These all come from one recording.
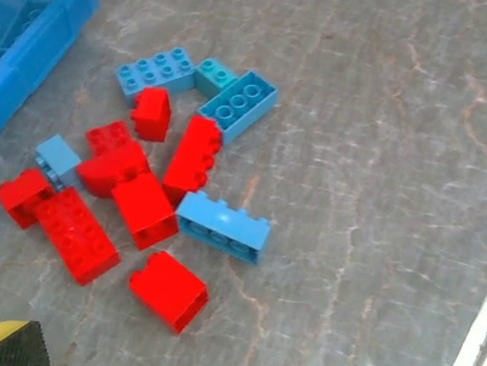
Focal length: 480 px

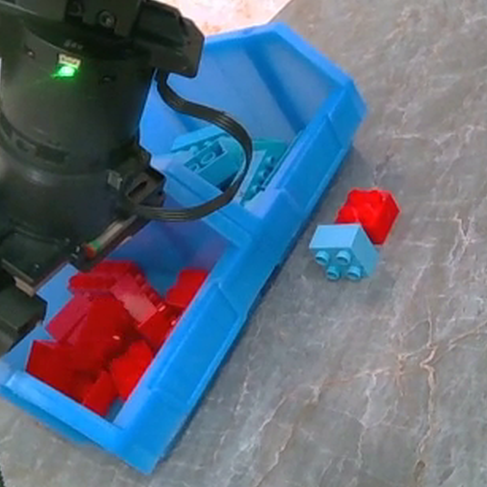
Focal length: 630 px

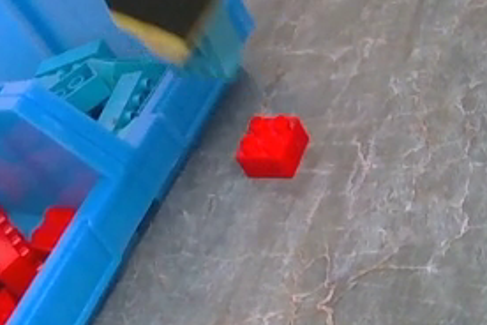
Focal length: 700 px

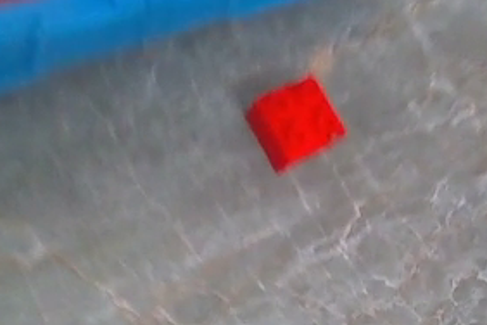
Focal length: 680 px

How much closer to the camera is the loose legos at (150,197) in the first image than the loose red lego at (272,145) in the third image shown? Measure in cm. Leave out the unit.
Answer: 7.2
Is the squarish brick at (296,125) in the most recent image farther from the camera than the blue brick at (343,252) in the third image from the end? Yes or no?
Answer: No.
